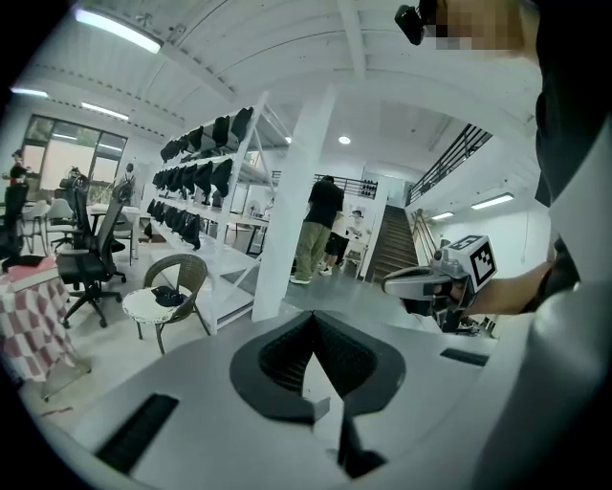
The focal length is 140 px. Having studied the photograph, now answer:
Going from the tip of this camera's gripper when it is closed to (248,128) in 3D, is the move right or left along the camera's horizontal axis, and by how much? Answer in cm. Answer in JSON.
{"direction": "left", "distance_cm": 41.4}

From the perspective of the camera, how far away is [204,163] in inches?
36.53

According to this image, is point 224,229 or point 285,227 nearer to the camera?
point 224,229

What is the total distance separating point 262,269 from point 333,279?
5.120ft

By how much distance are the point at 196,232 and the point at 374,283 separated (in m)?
3.196

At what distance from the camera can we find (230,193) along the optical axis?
2.778 feet

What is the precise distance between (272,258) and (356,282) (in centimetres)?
202.2

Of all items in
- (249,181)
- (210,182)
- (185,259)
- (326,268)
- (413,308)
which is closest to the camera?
(413,308)

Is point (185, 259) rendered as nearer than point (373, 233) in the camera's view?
Yes

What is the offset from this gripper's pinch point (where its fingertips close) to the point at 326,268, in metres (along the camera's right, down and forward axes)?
(0.352, 0.433, 2.620)

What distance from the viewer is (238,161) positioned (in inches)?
32.30

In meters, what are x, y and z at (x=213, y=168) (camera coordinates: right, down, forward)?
(-0.688, -0.544, 0.881)

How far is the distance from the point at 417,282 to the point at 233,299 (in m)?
1.604

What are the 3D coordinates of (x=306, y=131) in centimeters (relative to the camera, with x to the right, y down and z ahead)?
(-1.2, -102.5, 113.5)

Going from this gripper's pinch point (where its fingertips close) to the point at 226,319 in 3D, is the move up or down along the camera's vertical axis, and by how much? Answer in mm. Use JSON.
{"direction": "down", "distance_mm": 634}

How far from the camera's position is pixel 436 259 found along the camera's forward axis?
21.0 cm

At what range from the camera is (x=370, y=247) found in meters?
2.889

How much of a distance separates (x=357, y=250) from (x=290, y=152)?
2.693 m

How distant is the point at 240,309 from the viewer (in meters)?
1.317

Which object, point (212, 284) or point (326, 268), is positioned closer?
point (212, 284)

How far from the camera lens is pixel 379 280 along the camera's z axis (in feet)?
9.833

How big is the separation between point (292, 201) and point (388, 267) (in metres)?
3.114

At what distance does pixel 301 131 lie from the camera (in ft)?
3.747

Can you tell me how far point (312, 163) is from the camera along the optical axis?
3.986 feet

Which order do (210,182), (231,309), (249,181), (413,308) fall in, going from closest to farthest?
(413,308), (210,182), (231,309), (249,181)

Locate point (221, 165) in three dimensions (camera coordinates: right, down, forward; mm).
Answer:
(-563, -509, 793)

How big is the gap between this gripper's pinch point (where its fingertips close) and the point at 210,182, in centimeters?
102.2
